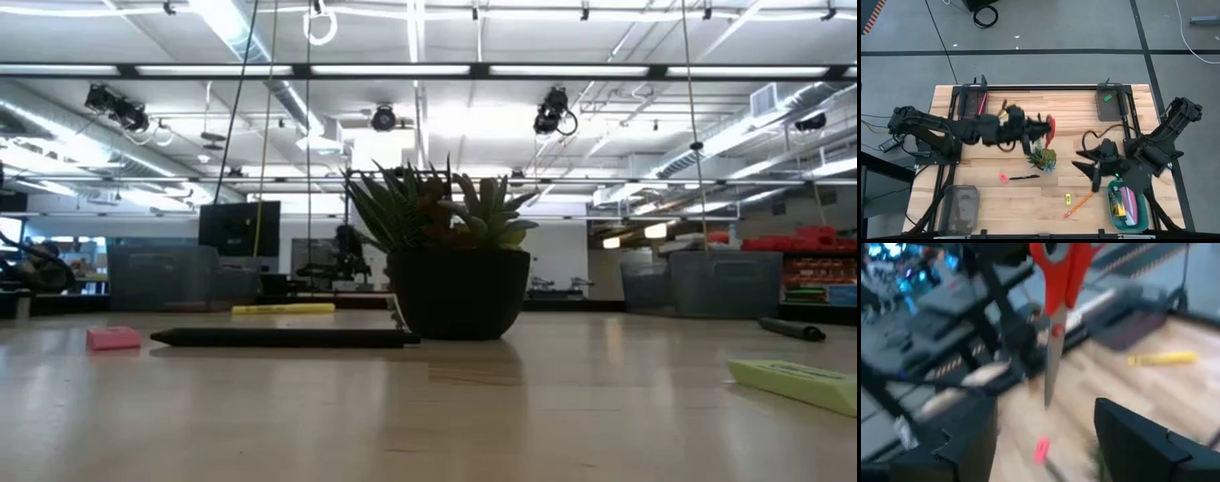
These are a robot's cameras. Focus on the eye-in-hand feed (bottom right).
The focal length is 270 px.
Input: From the tips of the fingers, how far forward along the approach axis is the scissors located at column 1052, row 336, in cm? Round it. Digits only.
Output: 11
Input: Must the end effector translate rightward to align with the blade located at column 1050, row 373? (yes/no)
Output: Yes.
Input: Ignoring left-right and up-down, how far ahead of the fingers along the approach axis is the blade located at column 1050, row 373, in cm? Round it. Digits only.
Output: 12
